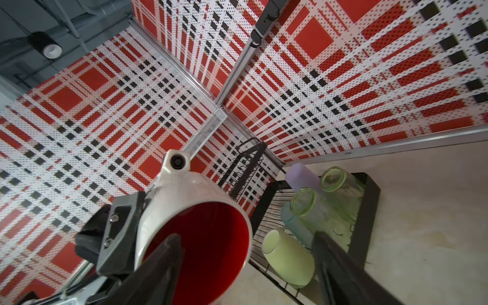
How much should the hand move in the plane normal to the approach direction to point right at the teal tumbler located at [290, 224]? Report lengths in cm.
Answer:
right: 10.5 centimeters, down: 24.7 centimeters
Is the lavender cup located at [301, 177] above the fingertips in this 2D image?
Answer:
yes
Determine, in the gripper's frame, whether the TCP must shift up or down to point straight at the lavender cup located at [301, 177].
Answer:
down
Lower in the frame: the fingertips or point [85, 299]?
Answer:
point [85, 299]
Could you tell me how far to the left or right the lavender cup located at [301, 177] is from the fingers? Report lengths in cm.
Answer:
right: 14.0 centimeters
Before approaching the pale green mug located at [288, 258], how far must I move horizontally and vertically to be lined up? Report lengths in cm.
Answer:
right: 8.8 centimeters, down: 26.6 centimeters
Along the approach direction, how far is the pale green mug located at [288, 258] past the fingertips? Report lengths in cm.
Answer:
approx. 16.6 centimeters
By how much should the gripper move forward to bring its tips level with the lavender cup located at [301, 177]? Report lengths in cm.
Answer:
approx. 30.2 centimeters
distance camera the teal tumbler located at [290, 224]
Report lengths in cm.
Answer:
approx. 41.4 centimeters
